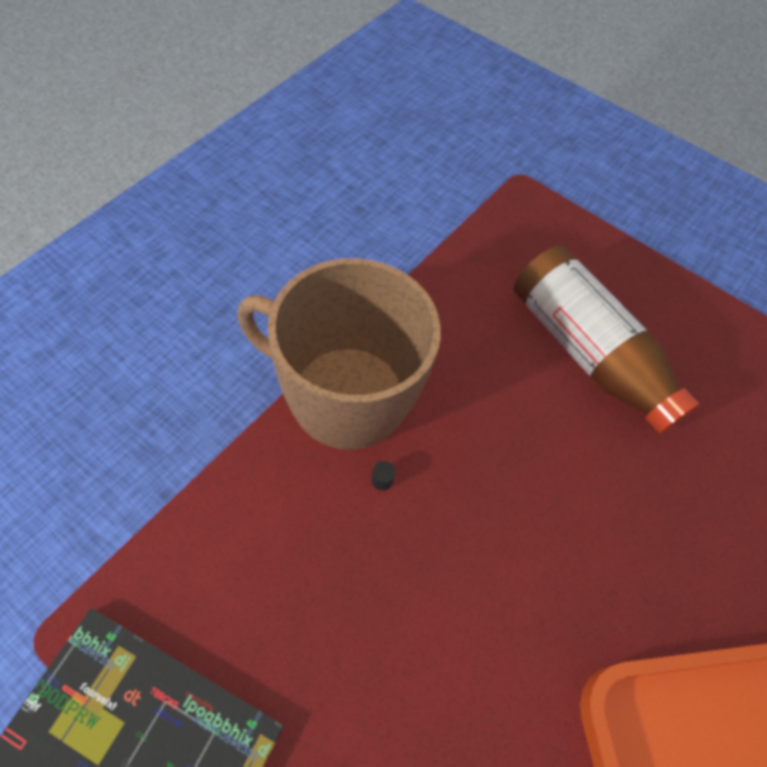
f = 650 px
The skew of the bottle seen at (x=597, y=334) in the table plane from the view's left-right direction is 57 degrees.
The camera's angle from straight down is 29 degrees.
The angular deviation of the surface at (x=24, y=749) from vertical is 90 degrees.
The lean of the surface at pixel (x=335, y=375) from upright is 90 degrees.
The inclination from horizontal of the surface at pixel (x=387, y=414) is 86 degrees.
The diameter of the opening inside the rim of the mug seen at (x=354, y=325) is 9 cm.
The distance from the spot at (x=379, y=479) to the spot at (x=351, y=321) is 11 cm.
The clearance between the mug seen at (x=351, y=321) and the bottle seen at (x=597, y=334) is 10 cm.
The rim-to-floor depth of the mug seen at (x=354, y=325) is 8 cm.
